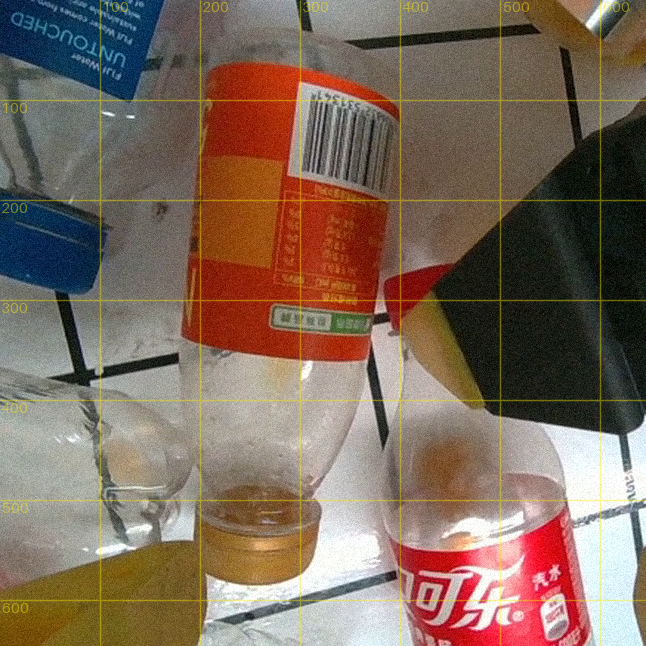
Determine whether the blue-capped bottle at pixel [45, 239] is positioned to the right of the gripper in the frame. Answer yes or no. No
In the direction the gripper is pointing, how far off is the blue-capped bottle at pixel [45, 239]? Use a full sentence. The forward distance from the fingertips along the gripper's axis to the blue-capped bottle at pixel [45, 239] is 8.8 centimetres.
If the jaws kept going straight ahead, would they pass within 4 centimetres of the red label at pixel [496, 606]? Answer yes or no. No
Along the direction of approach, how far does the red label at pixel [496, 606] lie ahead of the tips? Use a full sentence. Measured along the approach axis, the fingertips are short of the red label at pixel [496, 606] by 5.4 centimetres.
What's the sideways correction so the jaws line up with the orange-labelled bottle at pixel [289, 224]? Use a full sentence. Centering the tool tip on the orange-labelled bottle at pixel [289, 224] calls for a sideways translation of 3.4 centimetres left.
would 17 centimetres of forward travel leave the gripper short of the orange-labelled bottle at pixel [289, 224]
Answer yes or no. No
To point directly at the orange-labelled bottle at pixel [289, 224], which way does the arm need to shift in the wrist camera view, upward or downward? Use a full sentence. To line up on the orange-labelled bottle at pixel [289, 224], the camera view shows the gripper should go up.
